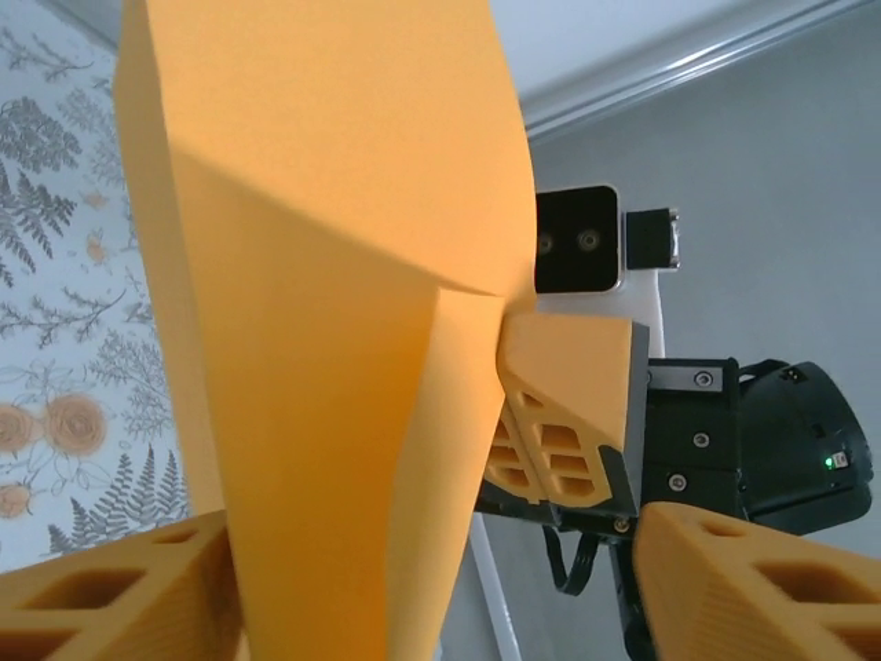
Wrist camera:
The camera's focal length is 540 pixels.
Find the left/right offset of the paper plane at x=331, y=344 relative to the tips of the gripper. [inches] left by 0.7
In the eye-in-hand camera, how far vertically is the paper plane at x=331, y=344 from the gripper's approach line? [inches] up by 1.4
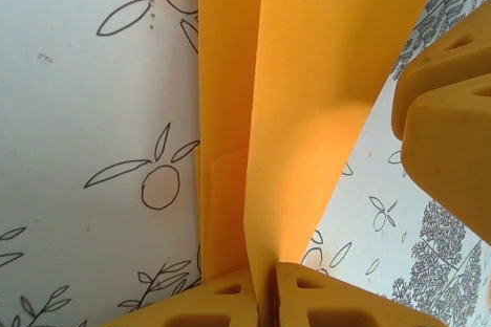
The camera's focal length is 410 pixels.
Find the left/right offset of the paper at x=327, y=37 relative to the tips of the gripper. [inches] right by 0.5
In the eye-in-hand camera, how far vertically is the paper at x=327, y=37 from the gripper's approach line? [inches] up by 2.1
